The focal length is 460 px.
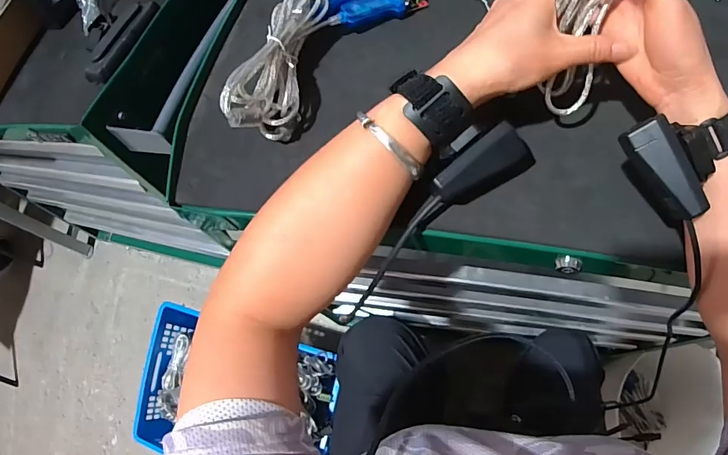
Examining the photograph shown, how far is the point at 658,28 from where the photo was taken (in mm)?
225

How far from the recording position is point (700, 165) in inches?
9.05

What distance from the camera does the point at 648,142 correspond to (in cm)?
24.0

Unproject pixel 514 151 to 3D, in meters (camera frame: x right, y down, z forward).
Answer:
(0.103, -0.055, 0.308)

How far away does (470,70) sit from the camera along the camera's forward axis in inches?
10.82

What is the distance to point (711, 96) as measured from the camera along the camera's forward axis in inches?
8.91

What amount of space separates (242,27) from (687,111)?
40.4cm

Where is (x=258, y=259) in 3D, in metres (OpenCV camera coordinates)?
(-0.069, 0.019, 0.294)

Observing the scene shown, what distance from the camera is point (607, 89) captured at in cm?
35.5

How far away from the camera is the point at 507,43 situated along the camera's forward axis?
0.27m

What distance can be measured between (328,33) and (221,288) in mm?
246

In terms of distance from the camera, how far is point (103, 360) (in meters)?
1.26

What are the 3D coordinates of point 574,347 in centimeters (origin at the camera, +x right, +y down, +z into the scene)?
(32.5, 18.4, 64.4)

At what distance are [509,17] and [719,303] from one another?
0.25m

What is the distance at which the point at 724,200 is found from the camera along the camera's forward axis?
238 millimetres
